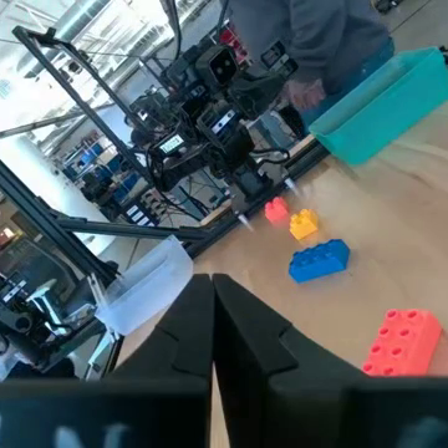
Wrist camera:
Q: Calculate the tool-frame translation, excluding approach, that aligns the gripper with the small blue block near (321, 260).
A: 14.7 centimeters right, then 13.7 centimeters down
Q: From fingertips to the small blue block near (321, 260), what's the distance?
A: 36.1 centimeters
